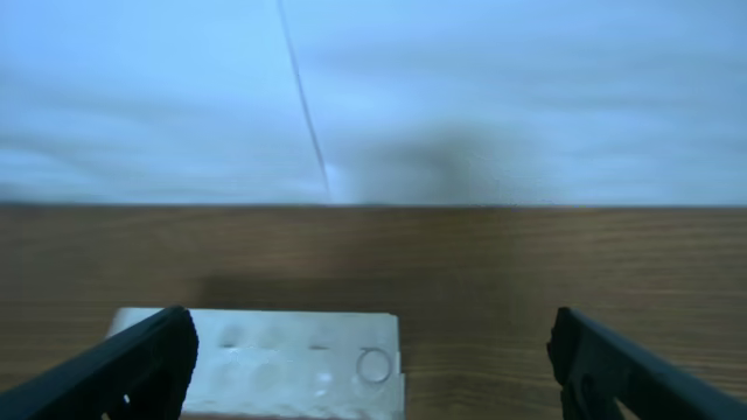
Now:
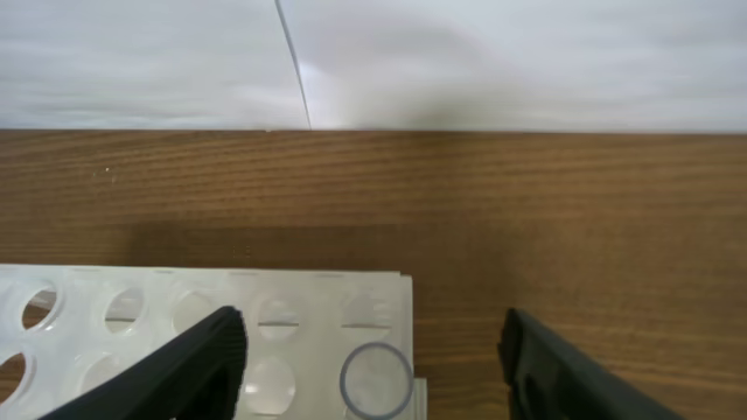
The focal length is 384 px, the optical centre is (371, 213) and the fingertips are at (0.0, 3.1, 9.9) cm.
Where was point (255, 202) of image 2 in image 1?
[292, 260]
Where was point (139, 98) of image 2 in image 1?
[207, 185]
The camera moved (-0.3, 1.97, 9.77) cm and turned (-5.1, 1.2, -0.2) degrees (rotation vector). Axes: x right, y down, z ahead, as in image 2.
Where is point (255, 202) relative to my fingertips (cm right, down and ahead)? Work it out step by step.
Match in image 1: (292, 260)
Lens distortion: small
With the camera's turn undone = (292, 260) rotated by (5.1, -1.2, 0.2) degrees = (284, 225)
Shift in x = 284 - 255 = 29 px
Pixels from centre = 284 - 371 = -87 px
Depth = (focal length * move right - pixels from centre * move ahead) / shift = (384 * (-0.3) - (-87) * 9.77) / 29 = (-115.2 - (-849.99)) / 29 = 734.79 / 29 = 25.3 cm
Right of the camera = (x - centre x) * depth / focal length = (255 - 371) * 25.3 / 384 = -7.6 cm
Down from the camera = (y - centre y) * depth / focal length = (202 - 213) * 25.3 / 384 = -0.7 cm
Offset = (right, down, depth) - fingertips = (-7.6, -0.7, 25.3) - (0.0, 3.1, 9.9) = (-7.6, -3.8, 15.4) cm
Would closing now pinch that exact spot? no
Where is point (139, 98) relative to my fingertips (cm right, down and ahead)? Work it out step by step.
Match in image 1: (207, 185)
Lens distortion: small
With the camera's turn undone = (207, 185) rotated by (5.1, -1.2, 0.2) degrees = (196, 149)
Shift in x = 196 - 139 = 57 px
Pixels from centre = 196 - 371 = -175 px
Depth = (focal length * move right - pixels from centre * move ahead) / shift = (384 * (-0.3) - (-175) * 9.77) / 57 = (-115.2 - (-1709.75)) / 57 = 1594.55 / 57 = 28.0 cm
Right of the camera ~ -17.1 cm
Down from the camera ~ -8.5 cm
Offset = (right, down, depth) - fingertips = (-17.1, -8.5, 28.0) - (0.0, 3.1, 9.9) = (-17.1, -11.6, 18.1) cm
Would closing now pinch that exact spot? no
